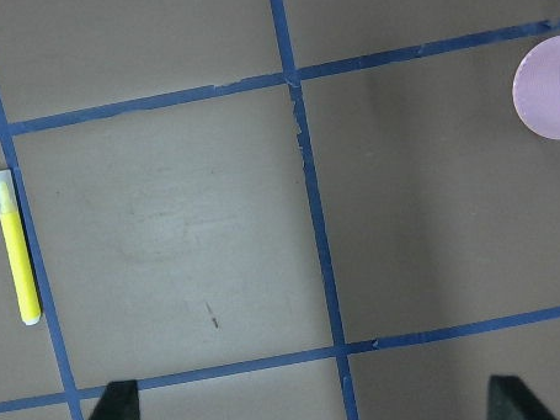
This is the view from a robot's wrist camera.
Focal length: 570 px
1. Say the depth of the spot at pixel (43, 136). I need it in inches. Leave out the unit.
18.2
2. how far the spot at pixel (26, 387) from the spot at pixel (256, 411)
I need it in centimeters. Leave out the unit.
20.6
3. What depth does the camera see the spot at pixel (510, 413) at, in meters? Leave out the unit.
0.135
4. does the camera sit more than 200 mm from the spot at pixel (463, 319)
yes
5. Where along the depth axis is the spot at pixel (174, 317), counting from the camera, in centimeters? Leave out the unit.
49.6
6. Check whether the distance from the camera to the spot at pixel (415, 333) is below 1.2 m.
yes
